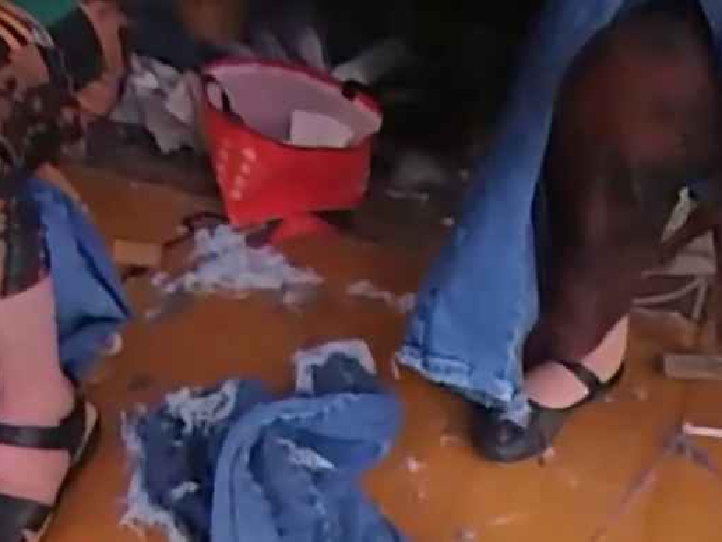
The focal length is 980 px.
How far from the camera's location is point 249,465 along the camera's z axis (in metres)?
0.912

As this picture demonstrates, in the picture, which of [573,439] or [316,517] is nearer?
[316,517]

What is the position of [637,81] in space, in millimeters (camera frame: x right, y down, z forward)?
(260, -178, 933)

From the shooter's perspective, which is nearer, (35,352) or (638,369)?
(35,352)

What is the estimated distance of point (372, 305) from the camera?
1.405 m

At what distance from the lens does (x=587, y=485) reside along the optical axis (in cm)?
109.3

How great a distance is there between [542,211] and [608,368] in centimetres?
26.3

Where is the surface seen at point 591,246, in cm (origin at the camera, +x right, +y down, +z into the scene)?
(21.4, -2.3, 92.2)

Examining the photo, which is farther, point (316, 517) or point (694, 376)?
point (694, 376)

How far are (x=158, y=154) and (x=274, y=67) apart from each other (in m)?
0.337

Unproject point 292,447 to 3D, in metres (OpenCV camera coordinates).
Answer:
(-0.071, 0.182, 1.013)

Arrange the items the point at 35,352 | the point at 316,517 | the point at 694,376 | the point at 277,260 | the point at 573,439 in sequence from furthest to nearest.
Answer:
the point at 277,260
the point at 694,376
the point at 573,439
the point at 35,352
the point at 316,517

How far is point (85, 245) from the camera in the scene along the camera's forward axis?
114.8 cm

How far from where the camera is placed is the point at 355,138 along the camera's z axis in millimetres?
1831

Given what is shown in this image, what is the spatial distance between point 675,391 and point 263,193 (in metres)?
0.763

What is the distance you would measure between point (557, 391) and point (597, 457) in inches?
3.39

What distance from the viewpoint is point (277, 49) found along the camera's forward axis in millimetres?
2106

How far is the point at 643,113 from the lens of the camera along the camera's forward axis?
918mm

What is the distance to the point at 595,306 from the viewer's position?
98.8 centimetres

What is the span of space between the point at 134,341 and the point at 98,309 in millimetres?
232

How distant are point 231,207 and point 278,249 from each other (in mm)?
139

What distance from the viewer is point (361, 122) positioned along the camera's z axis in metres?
1.817

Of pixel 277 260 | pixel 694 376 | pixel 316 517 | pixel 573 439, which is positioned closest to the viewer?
pixel 316 517
